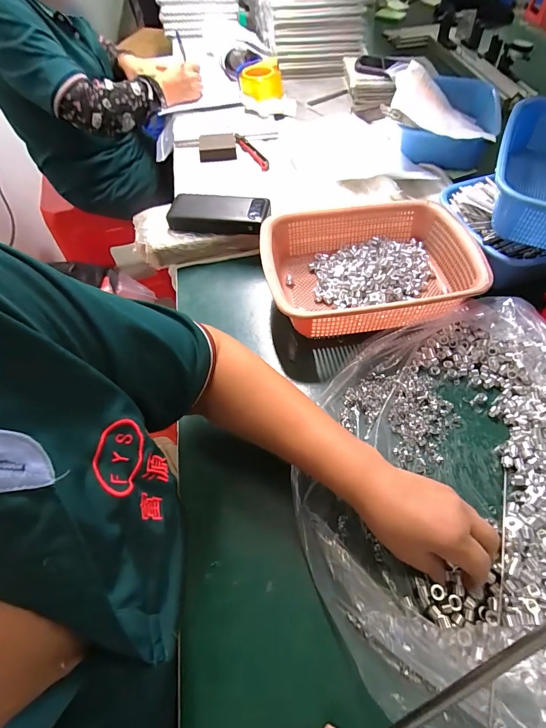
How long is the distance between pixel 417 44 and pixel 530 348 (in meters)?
1.210

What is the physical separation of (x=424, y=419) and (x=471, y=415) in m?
0.060

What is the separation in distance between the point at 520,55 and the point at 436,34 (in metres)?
0.383

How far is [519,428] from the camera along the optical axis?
375 mm

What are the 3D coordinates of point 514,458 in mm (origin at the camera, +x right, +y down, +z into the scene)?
(274, 107, 358)

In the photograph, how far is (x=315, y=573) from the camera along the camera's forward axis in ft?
1.063

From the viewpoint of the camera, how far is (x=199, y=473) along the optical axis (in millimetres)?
413

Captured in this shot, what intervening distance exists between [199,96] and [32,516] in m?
1.017

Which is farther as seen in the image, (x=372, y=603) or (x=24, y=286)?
(x=372, y=603)

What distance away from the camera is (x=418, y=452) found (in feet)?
1.257

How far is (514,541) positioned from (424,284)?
0.362 m

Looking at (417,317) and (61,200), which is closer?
(417,317)

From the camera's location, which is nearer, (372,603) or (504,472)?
(372,603)

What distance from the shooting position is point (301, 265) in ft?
1.876

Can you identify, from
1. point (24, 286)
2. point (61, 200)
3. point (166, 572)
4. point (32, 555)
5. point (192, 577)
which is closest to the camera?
point (32, 555)

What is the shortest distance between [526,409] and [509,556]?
0.170m

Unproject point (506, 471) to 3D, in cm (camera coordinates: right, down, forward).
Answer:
(26.4, 12.1, 35.8)

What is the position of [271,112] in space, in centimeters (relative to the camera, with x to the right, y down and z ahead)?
(0.8, -58.6, 85.9)

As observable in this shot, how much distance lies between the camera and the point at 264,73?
86.0 cm

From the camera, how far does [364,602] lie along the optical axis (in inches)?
11.73

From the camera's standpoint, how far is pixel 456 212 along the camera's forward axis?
514 millimetres

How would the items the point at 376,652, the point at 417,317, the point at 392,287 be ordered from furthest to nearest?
the point at 392,287, the point at 417,317, the point at 376,652

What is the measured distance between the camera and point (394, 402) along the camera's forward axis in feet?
1.365
